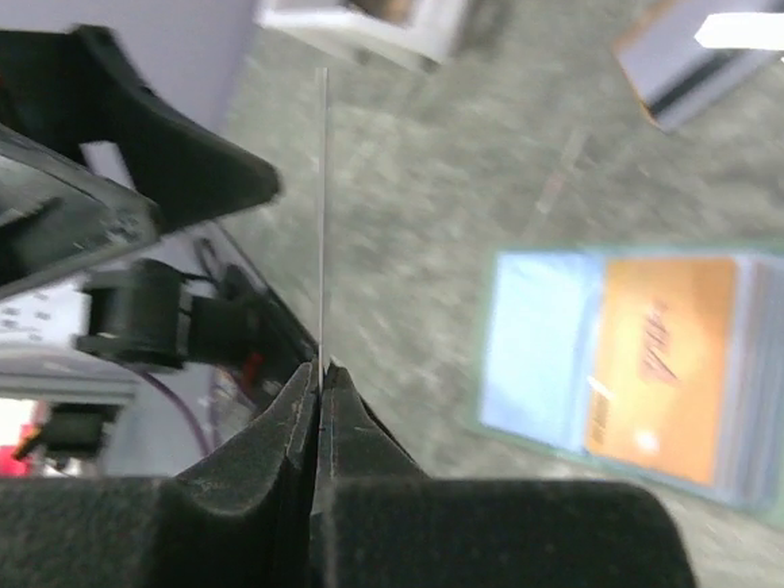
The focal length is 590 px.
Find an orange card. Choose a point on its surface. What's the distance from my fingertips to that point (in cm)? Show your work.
Where the fingertips would meet: at (323, 376), depth ≈ 14.9 cm
Orange card: at (667, 295), depth ≈ 23.7 cm
Ahead = object depth − fingertip depth = 23.7 − 14.9 = 8.8 cm
Right of the fingertips ≈ 13.6 cm
Down from the fingertips ≈ -2.2 cm
Distance = √(ahead² + right² + down²) = √(8.8² + 13.6² + (-2.2)²) = 16.3 cm
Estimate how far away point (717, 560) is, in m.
0.223
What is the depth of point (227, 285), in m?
0.610
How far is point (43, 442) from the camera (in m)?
0.898
